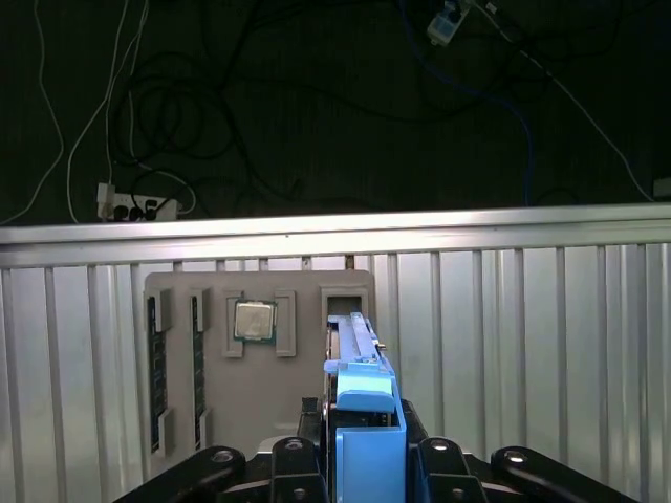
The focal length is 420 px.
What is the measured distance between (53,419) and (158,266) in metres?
0.176

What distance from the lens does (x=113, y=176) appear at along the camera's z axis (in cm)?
120.7

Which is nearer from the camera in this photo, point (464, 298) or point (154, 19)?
point (464, 298)

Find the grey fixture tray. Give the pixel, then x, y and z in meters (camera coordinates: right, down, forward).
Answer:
[274,410], at (-0.056, 0.141, 0.379)

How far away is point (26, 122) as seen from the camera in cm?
120.2

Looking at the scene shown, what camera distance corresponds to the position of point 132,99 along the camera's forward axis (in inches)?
47.30

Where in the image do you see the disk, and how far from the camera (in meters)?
(362,402), 0.133 meters

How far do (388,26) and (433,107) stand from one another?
10.61 inches

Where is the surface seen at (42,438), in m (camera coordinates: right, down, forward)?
(-0.276, 0.171, 0.386)

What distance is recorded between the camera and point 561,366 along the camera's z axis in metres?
0.395

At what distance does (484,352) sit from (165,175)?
1089 millimetres

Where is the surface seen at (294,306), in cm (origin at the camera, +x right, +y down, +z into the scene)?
(-3.7, 4.4, 36.9)

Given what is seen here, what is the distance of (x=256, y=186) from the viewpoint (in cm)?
121.5

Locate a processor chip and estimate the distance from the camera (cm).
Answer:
(254, 322), 36.5 cm

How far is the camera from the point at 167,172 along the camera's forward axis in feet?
3.965

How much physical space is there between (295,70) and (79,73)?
63.2 centimetres

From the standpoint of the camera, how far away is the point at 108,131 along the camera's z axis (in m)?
1.204

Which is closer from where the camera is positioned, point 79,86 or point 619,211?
point 619,211

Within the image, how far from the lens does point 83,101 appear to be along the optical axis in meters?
1.201

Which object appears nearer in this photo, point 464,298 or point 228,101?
point 464,298
